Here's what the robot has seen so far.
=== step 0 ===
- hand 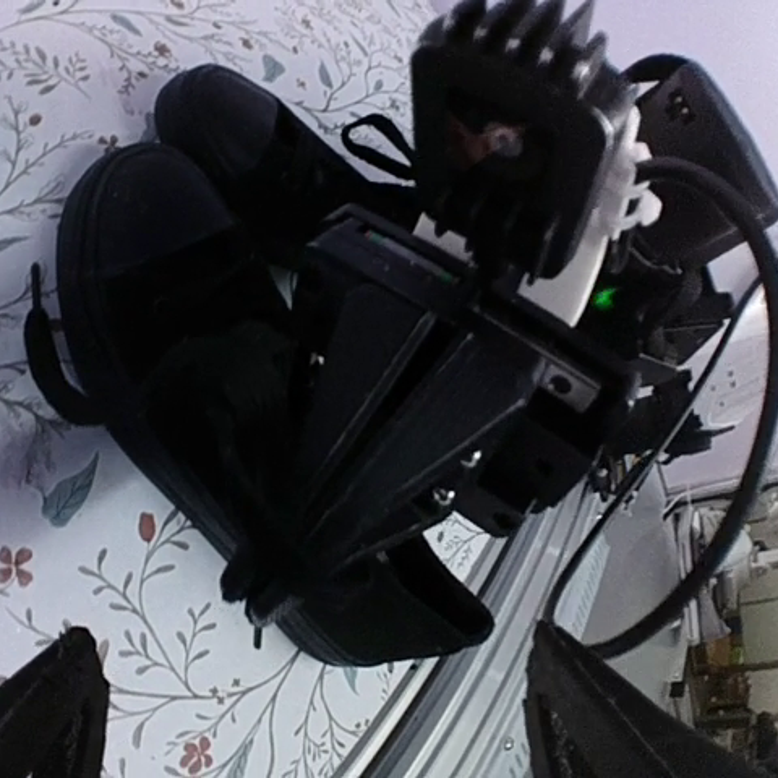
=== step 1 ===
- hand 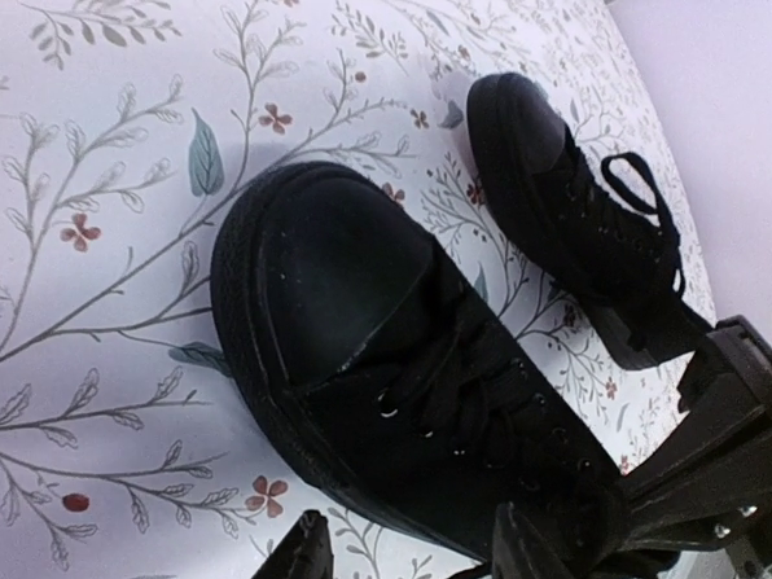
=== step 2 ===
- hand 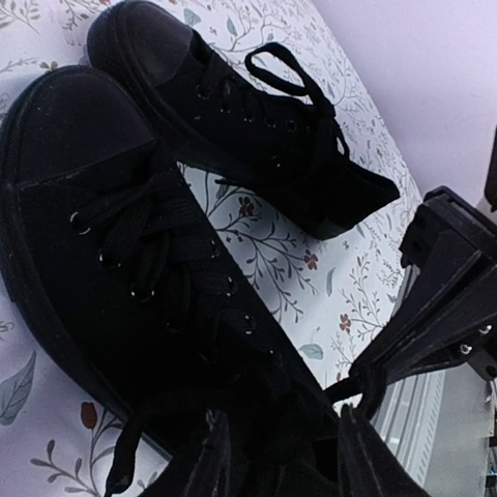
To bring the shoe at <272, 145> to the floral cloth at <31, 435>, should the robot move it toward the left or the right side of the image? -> left
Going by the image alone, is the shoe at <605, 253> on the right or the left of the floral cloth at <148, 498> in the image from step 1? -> right
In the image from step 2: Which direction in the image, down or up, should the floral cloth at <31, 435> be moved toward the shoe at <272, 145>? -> up
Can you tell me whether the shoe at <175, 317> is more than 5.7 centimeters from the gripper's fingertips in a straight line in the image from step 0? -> yes
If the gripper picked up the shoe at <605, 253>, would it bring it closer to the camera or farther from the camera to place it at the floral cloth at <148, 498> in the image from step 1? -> closer
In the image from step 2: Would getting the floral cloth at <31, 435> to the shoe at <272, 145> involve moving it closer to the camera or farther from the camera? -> farther
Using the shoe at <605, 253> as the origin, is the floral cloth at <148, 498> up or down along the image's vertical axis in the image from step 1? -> down
